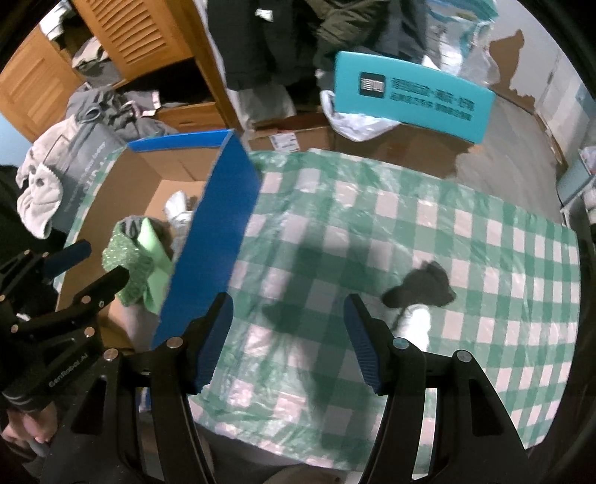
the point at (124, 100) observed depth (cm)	66.9
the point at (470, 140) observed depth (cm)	34.8
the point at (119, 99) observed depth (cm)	63.5
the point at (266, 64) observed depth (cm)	42.8
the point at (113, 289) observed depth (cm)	12.5
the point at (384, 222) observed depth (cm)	27.3
